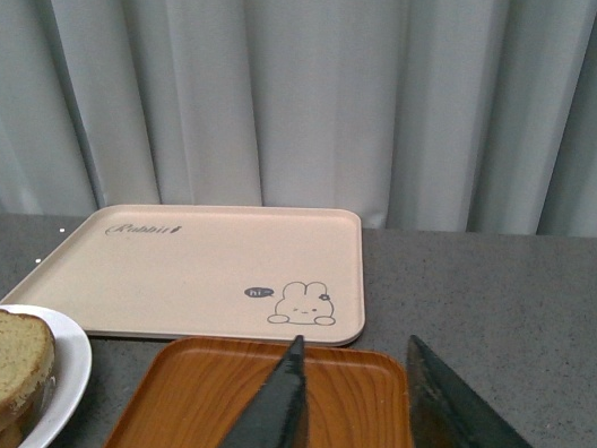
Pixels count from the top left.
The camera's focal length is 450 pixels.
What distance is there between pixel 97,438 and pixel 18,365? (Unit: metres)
0.080 m

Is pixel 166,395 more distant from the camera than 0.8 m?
No

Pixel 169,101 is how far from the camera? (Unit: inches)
22.8 in

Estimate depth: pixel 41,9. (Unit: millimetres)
542 mm

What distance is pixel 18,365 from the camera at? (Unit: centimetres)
32.2 cm

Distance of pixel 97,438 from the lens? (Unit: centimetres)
33.9 cm

